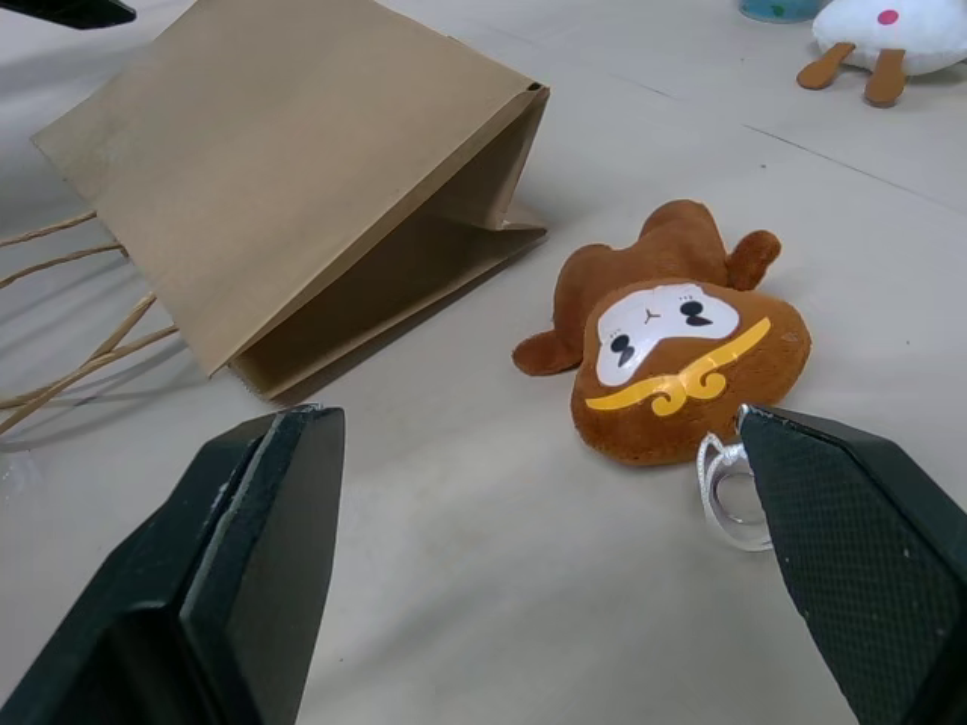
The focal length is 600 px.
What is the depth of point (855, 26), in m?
0.31
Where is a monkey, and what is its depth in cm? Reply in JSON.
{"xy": [665, 339], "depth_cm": 16.6}
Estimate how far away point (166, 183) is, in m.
0.24
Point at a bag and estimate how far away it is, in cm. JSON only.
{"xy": [302, 165], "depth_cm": 21.6}
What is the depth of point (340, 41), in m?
0.24
